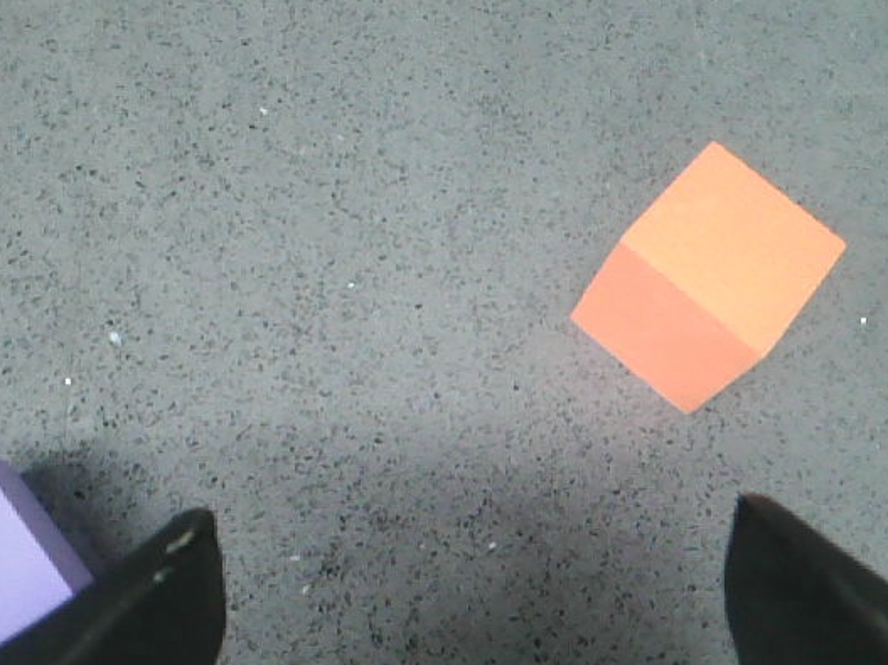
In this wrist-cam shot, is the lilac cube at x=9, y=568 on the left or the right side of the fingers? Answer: Left
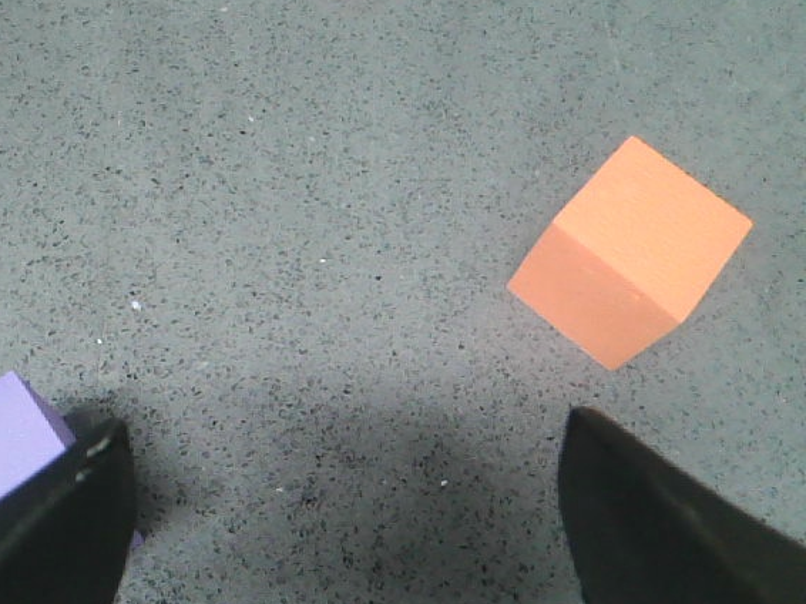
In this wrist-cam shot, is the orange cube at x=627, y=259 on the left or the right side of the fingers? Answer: Right
